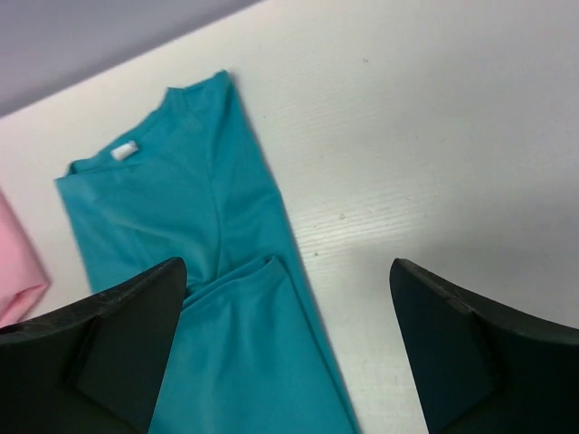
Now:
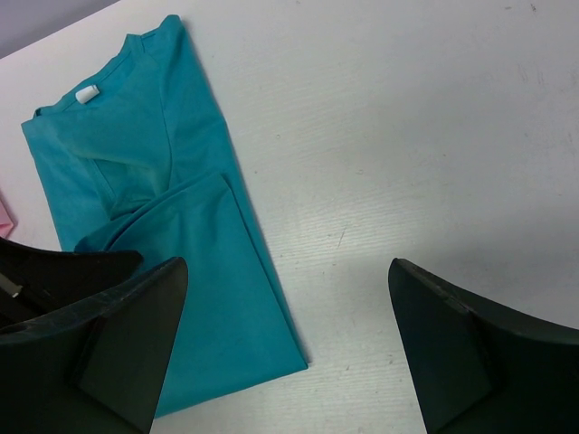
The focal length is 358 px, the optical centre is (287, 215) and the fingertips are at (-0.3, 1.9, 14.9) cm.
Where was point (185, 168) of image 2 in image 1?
[235, 246]
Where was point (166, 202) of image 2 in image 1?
[218, 291]
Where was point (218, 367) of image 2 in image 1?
out of view
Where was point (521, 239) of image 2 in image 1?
out of view
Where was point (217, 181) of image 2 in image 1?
[274, 268]
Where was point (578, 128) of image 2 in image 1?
out of view
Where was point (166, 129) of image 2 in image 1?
[214, 202]
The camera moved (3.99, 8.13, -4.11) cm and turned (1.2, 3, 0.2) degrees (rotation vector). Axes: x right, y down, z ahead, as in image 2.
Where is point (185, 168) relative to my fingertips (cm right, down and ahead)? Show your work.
Same point in image 1: (235, 246)
Lens distortion: small
Without the rotation = (235, 246) rotated by (-1.2, -3, -0.2) degrees = (216, 254)
Disparity in y = 254 − 168 = 86 px
Pixels from centre = 254 − 215 = 39 px
Depth = (focal length × move down − pixels from centre × move ahead) / disparity = (358 × 8.13 − 39 × (-4.11)) / 86 = (2910.54 − (-160.29)) / 86 = 3070.83 / 86 = 35.7 cm
Right of the camera = (x − centre x) × depth / focal length = (185 − 287) × 35.7 / 358 = -10.2 cm
Down from the camera = (y − centre y) × depth / focal length = (168 − 215) × 35.7 / 358 = -4.7 cm
From the fingertips = (right, down, depth) − fingertips = (-10.2, -4.7, 35.7) − (-0.3, 1.9, 14.9) = (-9.9, -6.6, 20.8) cm
Would the fingertips close on that exact spot? no
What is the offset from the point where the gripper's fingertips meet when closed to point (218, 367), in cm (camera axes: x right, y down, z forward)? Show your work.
Same point in image 1: out of view, so can't triangulate
Depth by eye ≈ 33.1 cm
Right of the camera ≈ -6.5 cm
Down from the camera ≈ 14.2 cm
From the fingertips = (right, down, depth) − fingertips = (-6.5, 14.2, 33.1) − (-0.3, 1.9, 14.9) = (-6.2, 12.3, 18.2) cm
Would the fingertips close on that exact spot? no
